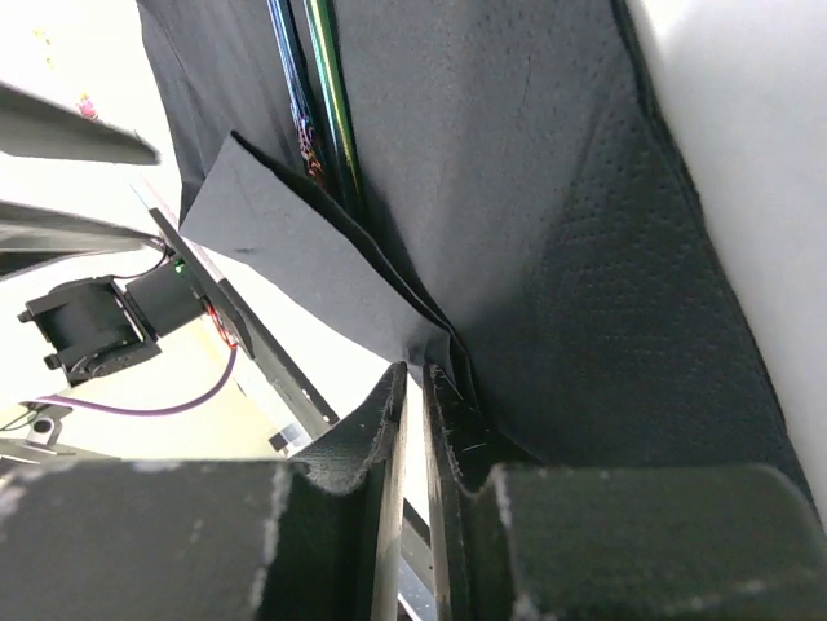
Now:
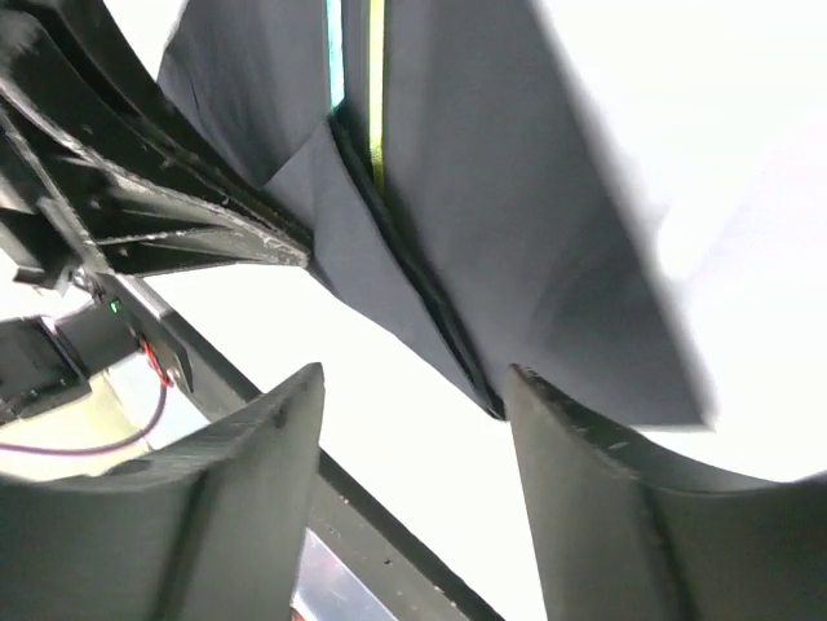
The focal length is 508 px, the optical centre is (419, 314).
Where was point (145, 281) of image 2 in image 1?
[202, 248]
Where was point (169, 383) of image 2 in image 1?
[235, 346]
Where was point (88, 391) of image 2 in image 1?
[158, 352]
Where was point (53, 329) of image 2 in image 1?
[124, 289]
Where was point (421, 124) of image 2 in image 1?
[404, 112]
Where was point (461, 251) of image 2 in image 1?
[474, 303]
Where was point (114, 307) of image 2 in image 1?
[178, 269]
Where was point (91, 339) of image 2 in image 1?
[155, 301]
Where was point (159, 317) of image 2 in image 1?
[218, 282]
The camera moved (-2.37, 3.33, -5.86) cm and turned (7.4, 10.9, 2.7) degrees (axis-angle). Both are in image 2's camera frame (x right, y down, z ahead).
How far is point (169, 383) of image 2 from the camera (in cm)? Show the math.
Match in image 1: (235, 346)
Lens distortion: small
With the camera's turn undone = (235, 346) rotated by (-7.4, -10.9, -2.7) degrees = (115, 431)
Parallax in x = 115 - 169 = -54 px
Pixels from centre = 115 - 419 = -304 px
Depth = (focal length * move right - pixels from centre * move ahead) / parallax = (508 * (-2.37) - (-304) * (-5.86)) / (-54) = (-1203.96 - 1781.44) / (-54) = -2985.4 / (-54) = 55.3 cm
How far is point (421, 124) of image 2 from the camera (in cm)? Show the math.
Match in image 1: (404, 112)
Lens distortion: small
With the camera's turn undone = (404, 112) rotated by (-7.4, -10.9, -2.7) degrees = (300, 184)
Parallax in x = 300 - 421 = -121 px
Pixels from centre = 300 - 419 = -119 px
Depth = (focal length * move right - pixels from centre * move ahead) / parallax = (508 * (-2.37) - (-119) * (-5.86)) / (-121) = (-1203.96 - 697.34) / (-121) = -1901.3 / (-121) = 15.7 cm
